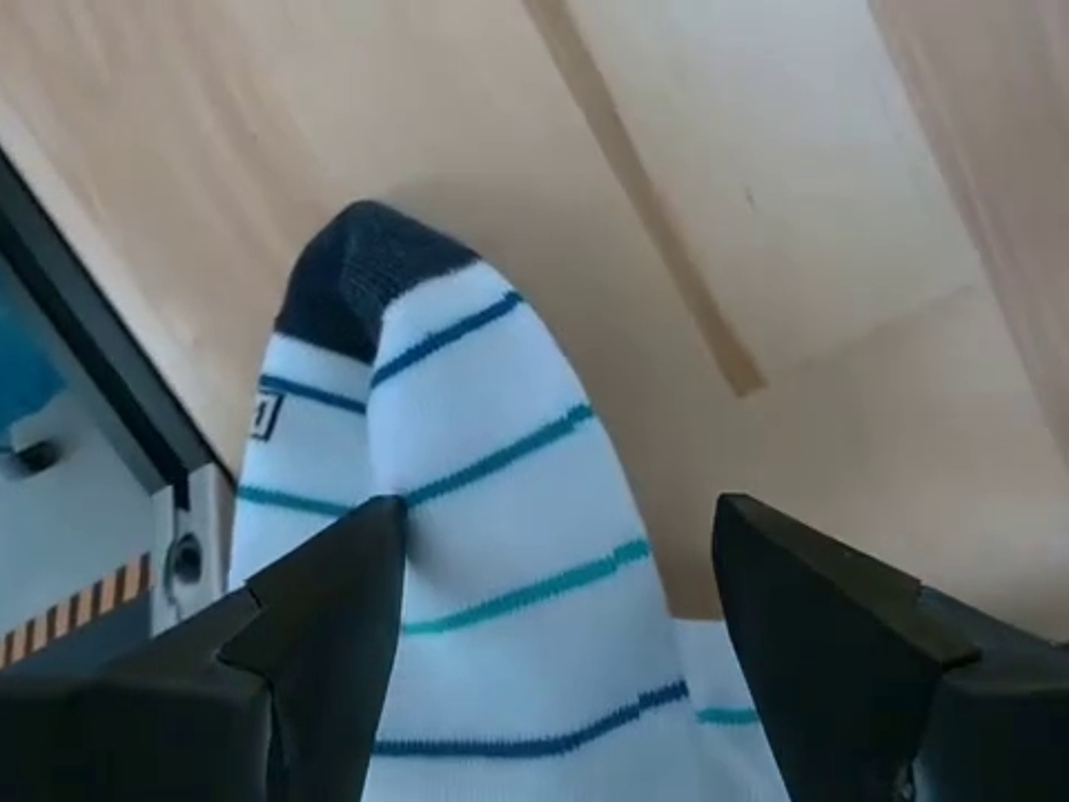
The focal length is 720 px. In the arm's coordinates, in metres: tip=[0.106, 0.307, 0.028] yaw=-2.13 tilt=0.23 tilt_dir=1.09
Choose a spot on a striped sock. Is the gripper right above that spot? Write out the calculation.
Striped sock: at (479, 555)
Spot straight below the gripper: (561, 528)
Offset right in the image ≈ -0.012 m
Offset up in the image ≈ -0.004 m
Image right, in the arm's axes = (cos(yaw), sin(yaw)) = (cos(-2.13), sin(-2.13)) = (-0.531, -0.848)
Image up, in the arm's axes = (-sin(yaw), cos(yaw)) = (0.848, -0.531)
Move = offset right * image right + offset up * image up = -0.012 * (-0.531, -0.848) + (-0.004) * (0.848, -0.531) = (0.003, 0.012) m
Goal = tip + move = (0.106, 0.307) + (0.003, 0.012) = (0.109, 0.319) m
Distance to move = sqrt(0.003^2 + 0.012^2) = 0.012 m
Lined up (within 0.02 m)? 0.012 < 0.02, so yes
